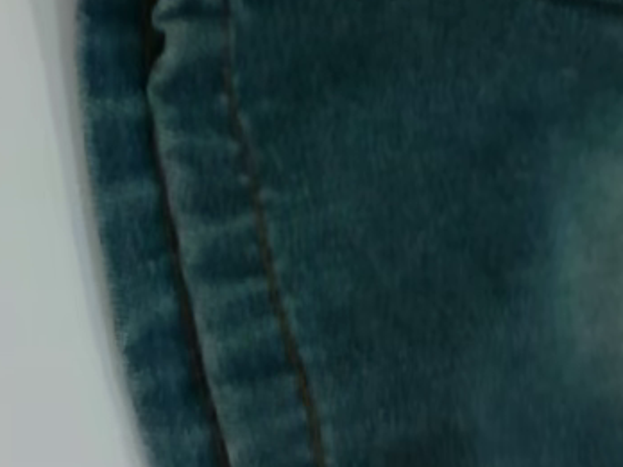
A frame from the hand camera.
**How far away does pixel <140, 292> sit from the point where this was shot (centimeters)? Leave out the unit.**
18.3

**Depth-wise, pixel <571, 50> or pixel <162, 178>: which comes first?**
pixel <162, 178>

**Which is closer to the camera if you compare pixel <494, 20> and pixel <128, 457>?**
pixel <128, 457>

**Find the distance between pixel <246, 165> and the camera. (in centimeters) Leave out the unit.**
19.5

